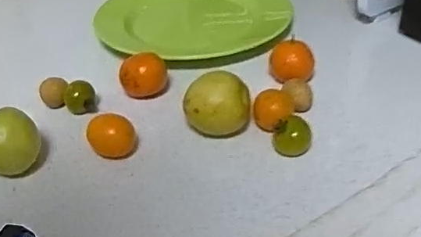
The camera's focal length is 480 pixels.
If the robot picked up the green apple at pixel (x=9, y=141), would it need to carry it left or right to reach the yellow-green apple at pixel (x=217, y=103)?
right

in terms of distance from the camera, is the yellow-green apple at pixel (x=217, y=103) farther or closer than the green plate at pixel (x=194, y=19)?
closer

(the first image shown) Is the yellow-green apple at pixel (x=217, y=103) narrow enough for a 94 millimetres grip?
yes

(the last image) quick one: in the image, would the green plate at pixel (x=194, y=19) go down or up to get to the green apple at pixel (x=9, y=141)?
down

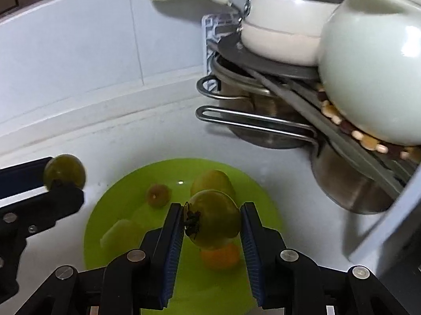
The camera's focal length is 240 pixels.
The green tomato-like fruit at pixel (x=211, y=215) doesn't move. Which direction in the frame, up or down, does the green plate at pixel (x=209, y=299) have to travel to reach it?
up

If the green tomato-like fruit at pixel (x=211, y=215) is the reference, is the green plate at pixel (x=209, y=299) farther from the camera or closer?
farther

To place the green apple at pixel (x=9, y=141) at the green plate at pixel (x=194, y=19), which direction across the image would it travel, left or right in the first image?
right

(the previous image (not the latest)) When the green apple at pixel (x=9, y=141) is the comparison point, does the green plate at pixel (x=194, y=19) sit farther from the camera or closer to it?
farther

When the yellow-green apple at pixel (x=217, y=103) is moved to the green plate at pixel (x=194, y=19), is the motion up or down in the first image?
up

